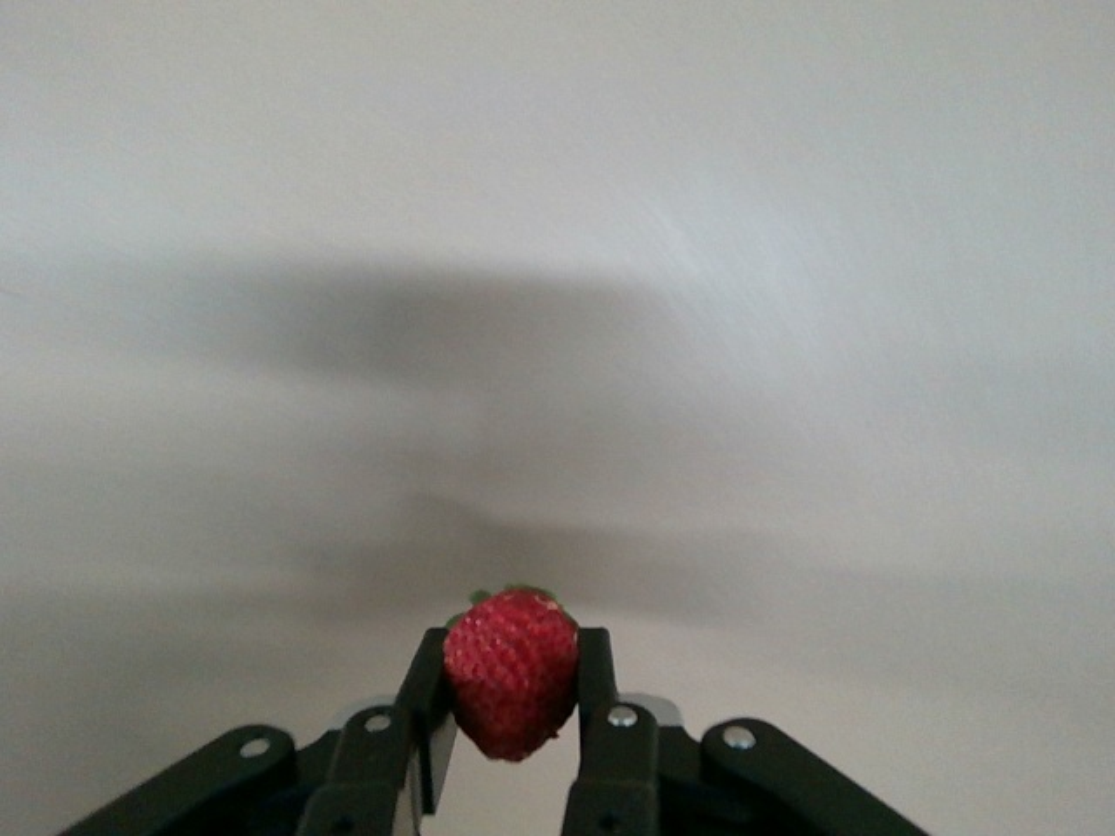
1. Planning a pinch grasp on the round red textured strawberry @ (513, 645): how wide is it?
2.6cm
